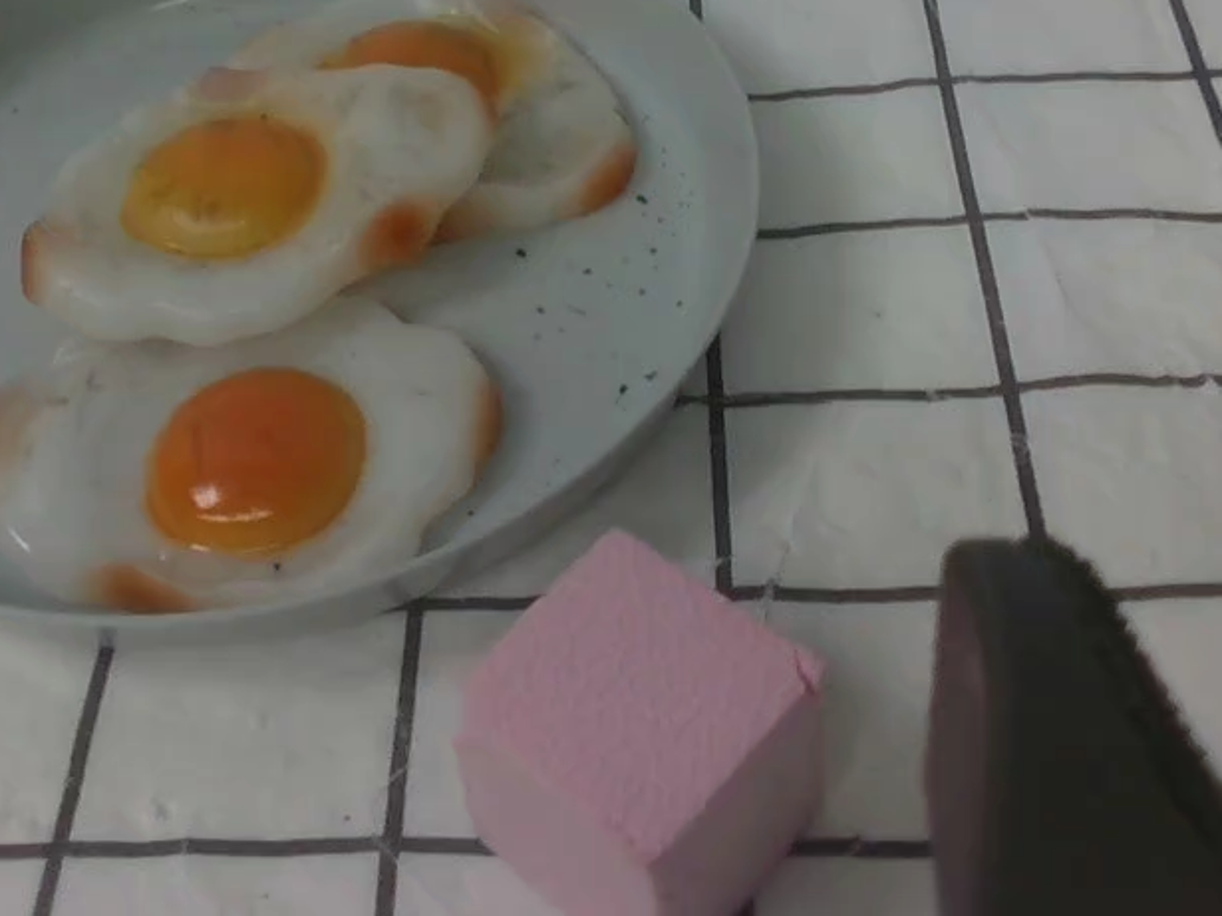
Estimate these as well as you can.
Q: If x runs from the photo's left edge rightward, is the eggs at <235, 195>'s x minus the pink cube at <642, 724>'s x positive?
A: no
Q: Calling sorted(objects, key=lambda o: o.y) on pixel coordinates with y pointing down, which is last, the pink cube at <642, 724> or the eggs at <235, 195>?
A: the pink cube
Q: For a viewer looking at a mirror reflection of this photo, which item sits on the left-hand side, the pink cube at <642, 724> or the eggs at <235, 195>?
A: the pink cube
